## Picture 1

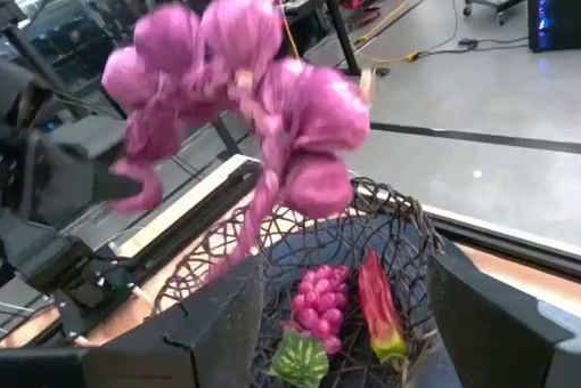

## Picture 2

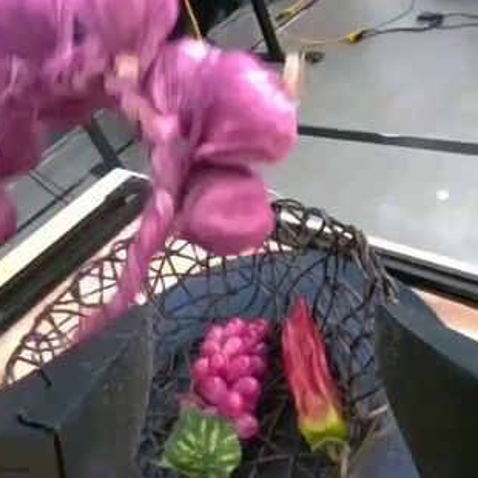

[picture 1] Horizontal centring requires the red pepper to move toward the left.
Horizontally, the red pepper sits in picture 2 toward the right.
